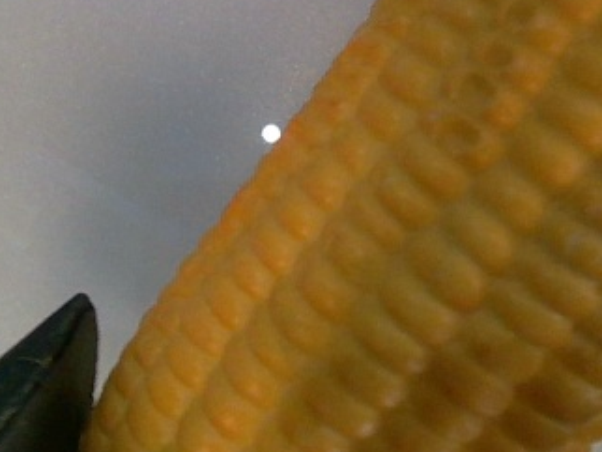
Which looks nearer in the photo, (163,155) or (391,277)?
(391,277)

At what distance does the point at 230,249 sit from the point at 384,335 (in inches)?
0.73

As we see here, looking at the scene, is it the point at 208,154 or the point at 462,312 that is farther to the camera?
the point at 208,154

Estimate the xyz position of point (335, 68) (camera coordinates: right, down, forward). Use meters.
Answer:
(0.004, -0.016, 0.076)

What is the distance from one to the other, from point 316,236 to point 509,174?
0.019 meters

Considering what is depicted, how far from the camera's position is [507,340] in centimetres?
6.6

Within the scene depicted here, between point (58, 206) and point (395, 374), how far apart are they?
86 mm

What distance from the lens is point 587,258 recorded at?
0.064 m

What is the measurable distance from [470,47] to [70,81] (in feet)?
0.274

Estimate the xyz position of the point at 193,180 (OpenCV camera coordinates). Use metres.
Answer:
(-0.019, -0.008, 0.129)

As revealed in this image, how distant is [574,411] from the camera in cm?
6.9

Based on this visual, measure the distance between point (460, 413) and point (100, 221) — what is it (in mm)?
84

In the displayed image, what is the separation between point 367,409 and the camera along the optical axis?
6.9cm

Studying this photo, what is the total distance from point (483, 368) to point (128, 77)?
8.4cm

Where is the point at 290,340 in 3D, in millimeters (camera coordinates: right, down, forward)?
(-1, 11, 71)

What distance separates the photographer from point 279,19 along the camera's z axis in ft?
0.394

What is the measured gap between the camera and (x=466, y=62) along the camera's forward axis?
0.217 ft

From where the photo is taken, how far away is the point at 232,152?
12.7 centimetres

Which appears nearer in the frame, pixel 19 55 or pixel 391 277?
pixel 391 277

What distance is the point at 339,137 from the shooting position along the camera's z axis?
0.234ft

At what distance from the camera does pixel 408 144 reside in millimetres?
68
